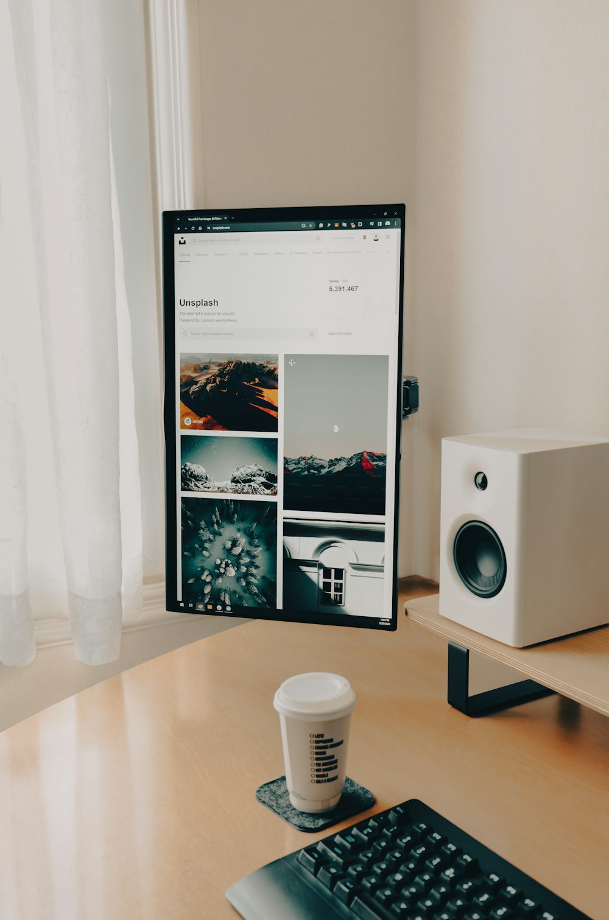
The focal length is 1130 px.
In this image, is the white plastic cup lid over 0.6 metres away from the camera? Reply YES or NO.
YES
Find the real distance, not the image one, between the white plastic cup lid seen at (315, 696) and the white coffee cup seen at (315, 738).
0.05 metres
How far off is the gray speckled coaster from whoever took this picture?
1.24 metres
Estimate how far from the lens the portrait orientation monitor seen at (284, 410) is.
1.53 metres
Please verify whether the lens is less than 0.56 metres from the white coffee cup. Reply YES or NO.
NO
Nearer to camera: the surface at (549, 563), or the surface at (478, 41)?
the surface at (549, 563)
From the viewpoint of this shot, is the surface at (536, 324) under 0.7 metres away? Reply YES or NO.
NO
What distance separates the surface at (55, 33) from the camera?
1.60 metres
